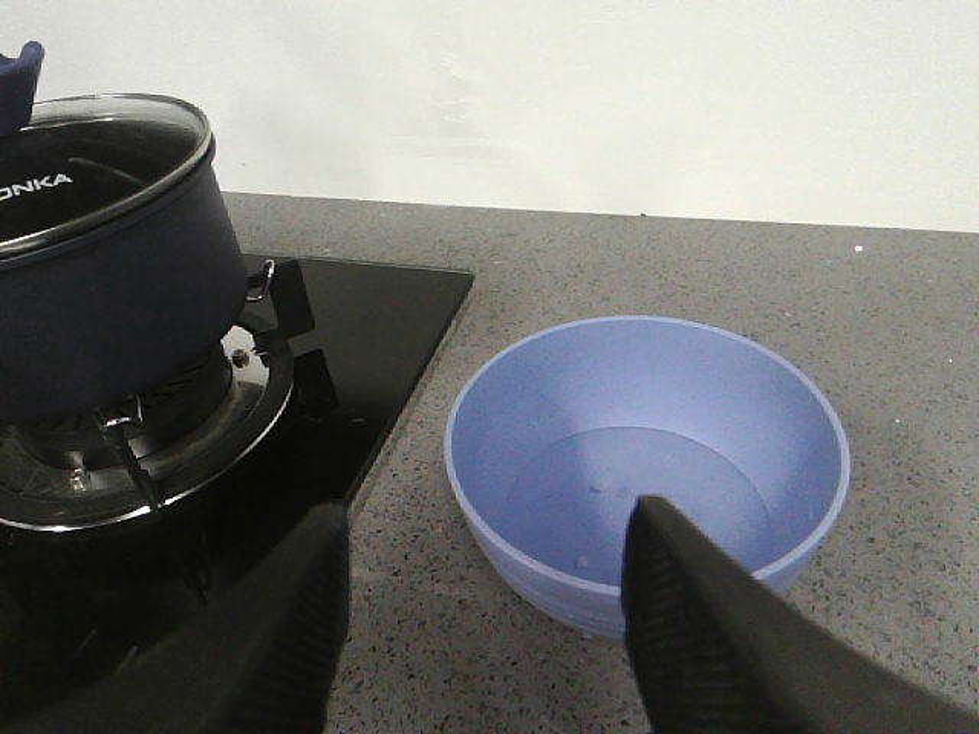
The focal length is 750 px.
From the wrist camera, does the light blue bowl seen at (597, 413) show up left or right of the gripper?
Should be right.
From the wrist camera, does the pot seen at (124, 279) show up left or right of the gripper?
Should be left.
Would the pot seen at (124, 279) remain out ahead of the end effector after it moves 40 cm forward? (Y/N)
N.
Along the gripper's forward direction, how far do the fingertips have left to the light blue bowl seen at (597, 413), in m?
Looks like 0.228 m.
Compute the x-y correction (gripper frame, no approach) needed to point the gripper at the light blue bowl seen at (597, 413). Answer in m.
It's 0.052 m to the right and 0.084 m down in the gripper's frame.
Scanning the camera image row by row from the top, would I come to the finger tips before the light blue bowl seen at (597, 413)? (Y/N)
N.
